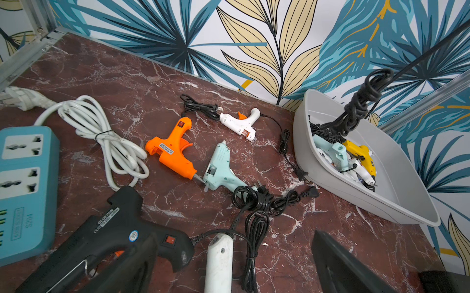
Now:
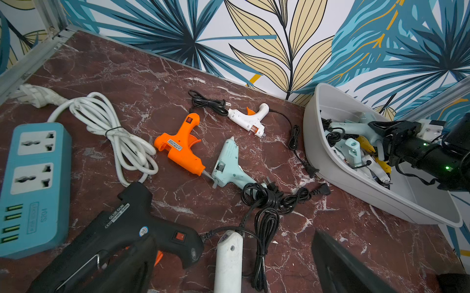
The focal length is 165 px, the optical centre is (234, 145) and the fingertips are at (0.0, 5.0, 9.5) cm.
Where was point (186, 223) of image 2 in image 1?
[177, 227]
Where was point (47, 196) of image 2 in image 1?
[32, 201]
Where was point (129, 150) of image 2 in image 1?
[120, 154]
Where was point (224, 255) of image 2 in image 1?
[214, 258]
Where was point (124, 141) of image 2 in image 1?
[115, 145]
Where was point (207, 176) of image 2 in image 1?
[199, 180]
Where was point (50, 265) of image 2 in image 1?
[35, 272]
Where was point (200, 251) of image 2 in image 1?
[190, 254]
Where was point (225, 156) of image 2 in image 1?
[217, 160]
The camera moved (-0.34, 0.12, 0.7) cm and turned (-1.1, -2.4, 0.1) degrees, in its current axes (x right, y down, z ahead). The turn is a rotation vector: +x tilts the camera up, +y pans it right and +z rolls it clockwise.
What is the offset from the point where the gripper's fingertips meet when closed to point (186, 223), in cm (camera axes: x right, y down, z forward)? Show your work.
In image 1: (177, 227)
Lens distortion: small
With the camera's turn undone = (177, 227) rotated by (1.1, 2.4, -0.1) degrees = (185, 222)
Shift in x = 185 - 186 = -1 px, too small to triangulate
Depth by eye ≈ 27.0 cm
Right of the camera ≈ -7.9 cm
Down from the camera ≈ 12.1 cm
From the fingertips = (right, down, depth) - fingertips = (-7.9, 12.1, 27.0) - (0.0, 5.0, 9.5) = (-7.9, 7.1, 17.5) cm
Would the fingertips close on that exact spot? no
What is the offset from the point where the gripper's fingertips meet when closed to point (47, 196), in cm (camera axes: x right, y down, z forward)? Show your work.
In image 1: (32, 201)
Lens distortion: small
With the camera's turn undone = (32, 201) rotated by (1.1, 2.4, -0.1) degrees = (50, 195)
Shift in x = 50 - 47 = 3 px, too small to triangulate
Depth by eye ≈ 20.2 cm
Right of the camera ≈ -23.1 cm
Down from the camera ≈ 5.9 cm
From the fingertips = (right, down, depth) - fingertips = (-23.1, 5.9, 20.2) - (0.0, 5.0, 9.5) = (-23.1, 0.9, 10.7) cm
Would the fingertips close on that exact spot? no
